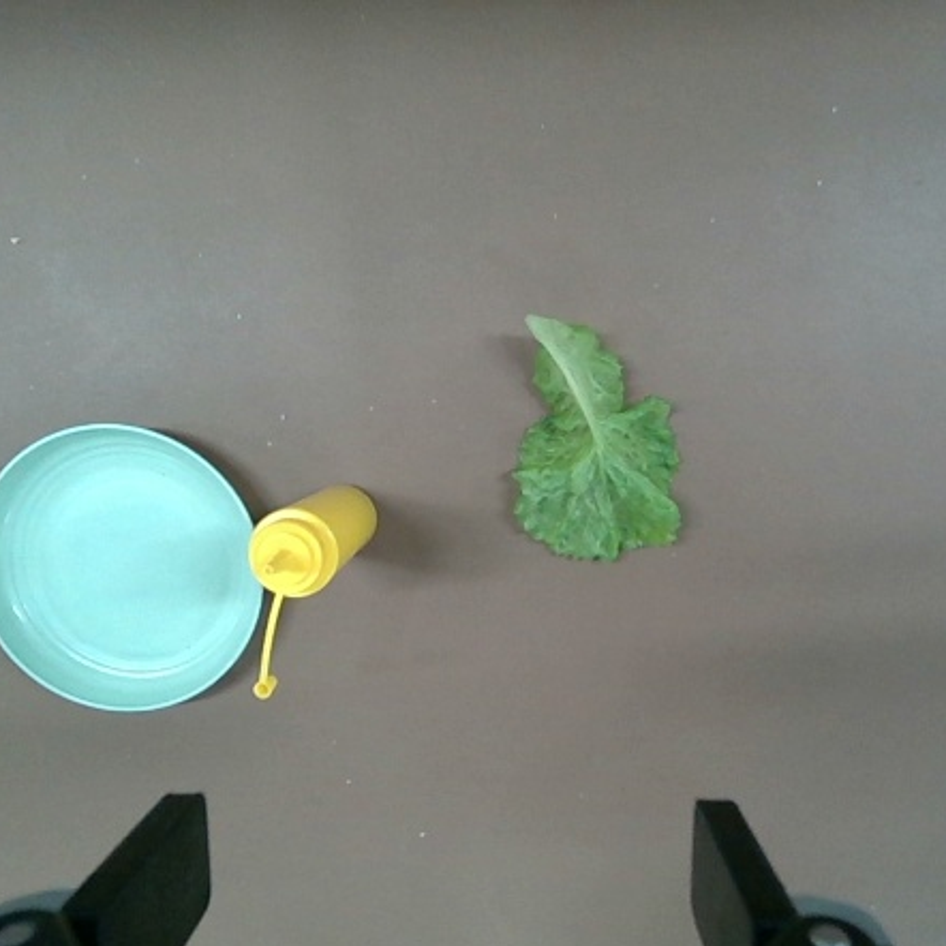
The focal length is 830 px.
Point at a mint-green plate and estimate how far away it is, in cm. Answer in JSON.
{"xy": [114, 583], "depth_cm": 57.5}
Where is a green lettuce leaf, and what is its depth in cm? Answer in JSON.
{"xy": [596, 461], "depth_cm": 54.4}
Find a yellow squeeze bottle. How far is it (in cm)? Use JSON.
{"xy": [304, 540], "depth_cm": 42.2}
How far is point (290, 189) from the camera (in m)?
0.540
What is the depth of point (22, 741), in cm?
60.1
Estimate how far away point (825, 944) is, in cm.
10.2
